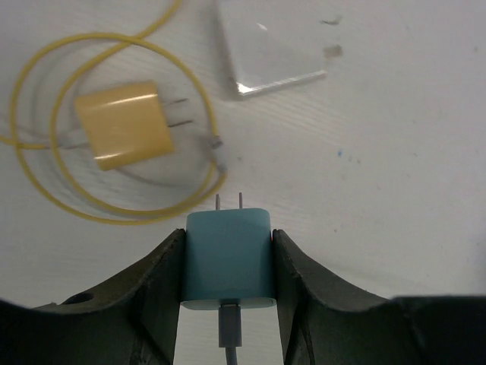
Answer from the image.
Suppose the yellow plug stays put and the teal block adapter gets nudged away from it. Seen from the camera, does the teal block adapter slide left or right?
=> right
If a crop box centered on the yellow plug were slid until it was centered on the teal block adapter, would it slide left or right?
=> right
